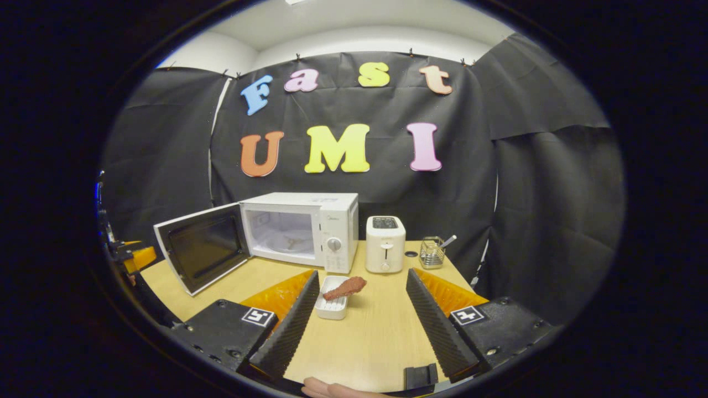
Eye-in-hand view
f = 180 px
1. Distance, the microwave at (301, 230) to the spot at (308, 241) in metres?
About 0.17 m.
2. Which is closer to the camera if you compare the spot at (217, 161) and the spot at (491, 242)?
The spot at (491, 242).
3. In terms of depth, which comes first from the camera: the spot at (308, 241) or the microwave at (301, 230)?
The spot at (308, 241).
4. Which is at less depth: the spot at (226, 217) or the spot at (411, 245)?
The spot at (226, 217).
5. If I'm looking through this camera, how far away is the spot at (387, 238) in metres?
About 0.55 m.
